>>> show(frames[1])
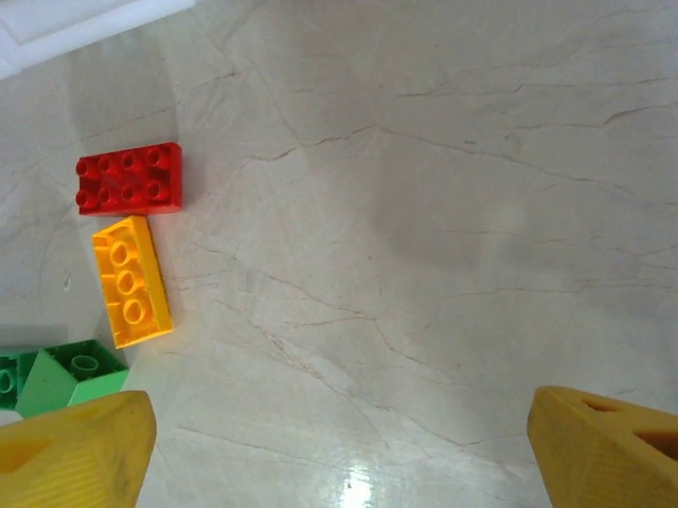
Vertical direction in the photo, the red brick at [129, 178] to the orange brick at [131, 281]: down.
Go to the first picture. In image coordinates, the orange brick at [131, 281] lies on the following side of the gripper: left.
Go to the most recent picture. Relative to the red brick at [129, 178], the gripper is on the right.
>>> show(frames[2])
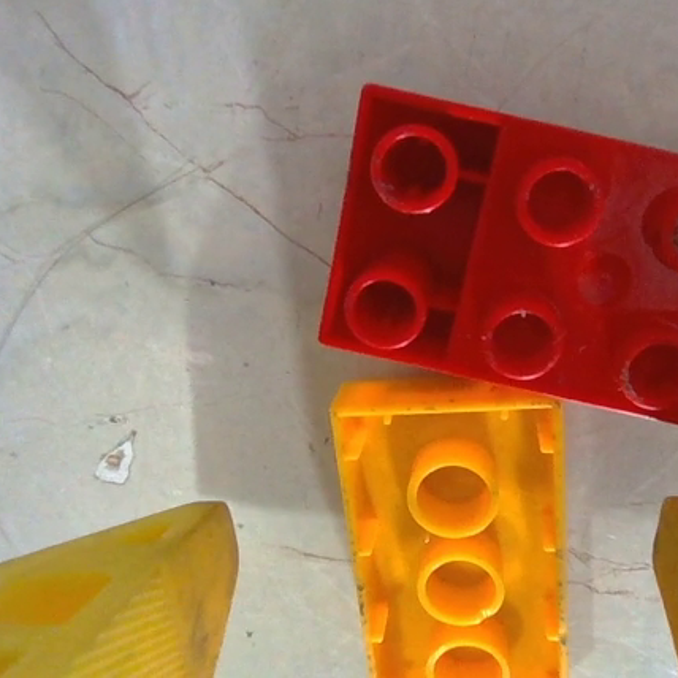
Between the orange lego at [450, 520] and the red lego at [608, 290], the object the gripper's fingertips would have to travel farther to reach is the red lego.
